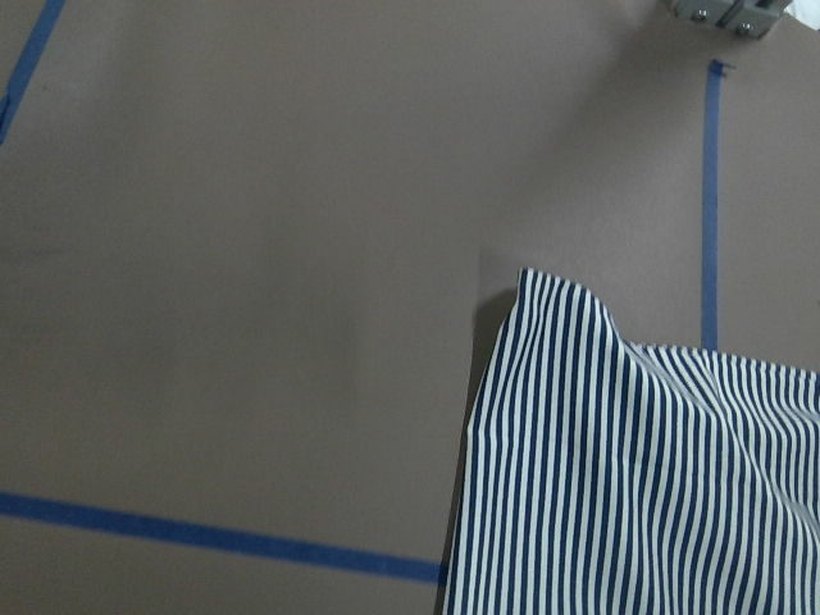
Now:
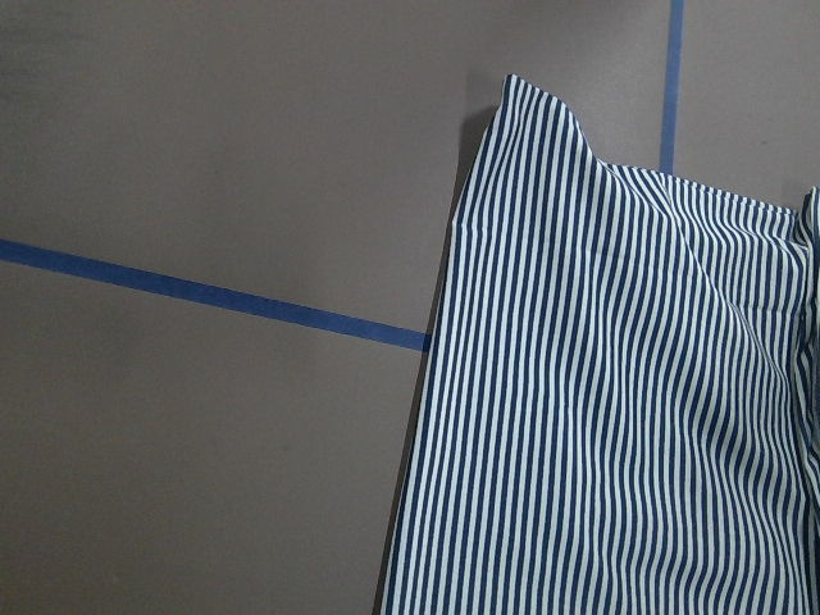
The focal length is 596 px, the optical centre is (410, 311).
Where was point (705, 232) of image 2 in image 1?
[761, 424]
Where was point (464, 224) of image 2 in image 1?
[481, 431]
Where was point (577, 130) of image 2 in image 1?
[605, 320]
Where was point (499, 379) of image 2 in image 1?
out of view
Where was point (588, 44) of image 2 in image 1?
[614, 211]
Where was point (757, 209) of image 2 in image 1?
[818, 384]
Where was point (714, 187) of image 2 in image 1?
[767, 361]
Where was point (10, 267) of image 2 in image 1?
out of view
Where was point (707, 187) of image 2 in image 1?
[759, 362]
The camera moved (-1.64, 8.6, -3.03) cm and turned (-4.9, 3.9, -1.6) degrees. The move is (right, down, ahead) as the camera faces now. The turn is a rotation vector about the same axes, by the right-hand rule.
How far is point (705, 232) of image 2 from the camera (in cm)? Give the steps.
Same point in image 1: (761, 424)
Lens distortion: small
Without the rotation = (761, 424) rotated by (4.9, -3.9, 1.6) degrees = (702, 378)
Shift in y = 378 - 232 = 146 px
Pixels from centre = 378 - 311 = 67 px
Depth = (focal length * move down - pixels from centre * move ahead) / shift = (596 * 8.6 - 67 * (-3.03)) / 146 = (5125.6 - (-203.01)) / 146 = 5328.61 / 146 = 36.5 cm
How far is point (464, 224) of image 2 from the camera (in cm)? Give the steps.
Same point in image 1: (481, 431)
Lens distortion: small
Without the rotation = (481, 431) rotated by (4.9, -3.9, 1.6) degrees = (437, 380)
Shift in y = 380 - 224 = 156 px
Pixels from centre = 380 - 311 = 69 px
Depth = (focal length * move down - pixels from centre * move ahead) / shift = (596 * 8.6 - 69 * (-3.03)) / 156 = (5125.6 - (-209.07)) / 156 = 5334.67 / 156 = 34.2 cm
